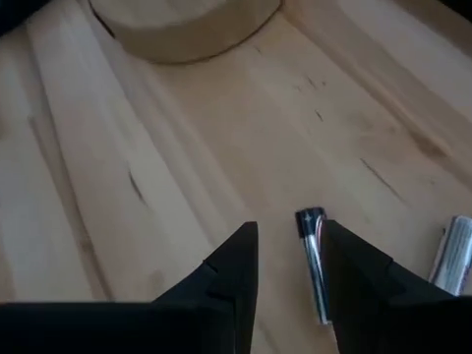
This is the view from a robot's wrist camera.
The black-and-silver battery at (463, 230) is located 7.8 cm from the end effector's fingertips.
